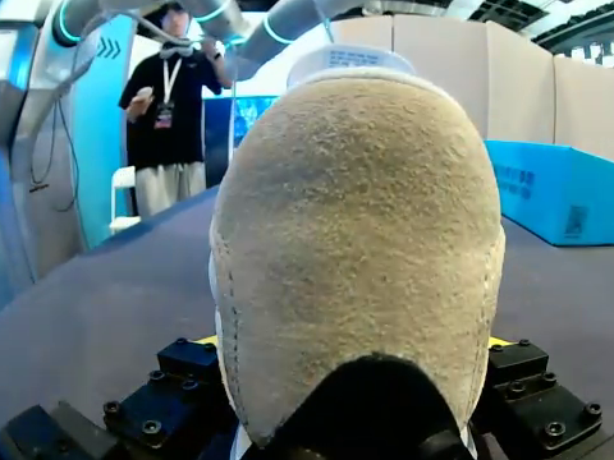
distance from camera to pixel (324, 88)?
approximately 5.3 centimetres
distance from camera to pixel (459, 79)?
approximately 136.3 centimetres
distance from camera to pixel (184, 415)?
approximately 5.1 centimetres
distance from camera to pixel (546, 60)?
approximately 114.7 centimetres
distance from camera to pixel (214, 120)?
approximately 173.2 centimetres
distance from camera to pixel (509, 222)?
approximately 35.4 centimetres
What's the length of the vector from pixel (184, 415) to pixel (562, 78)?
approximately 258.2 centimetres
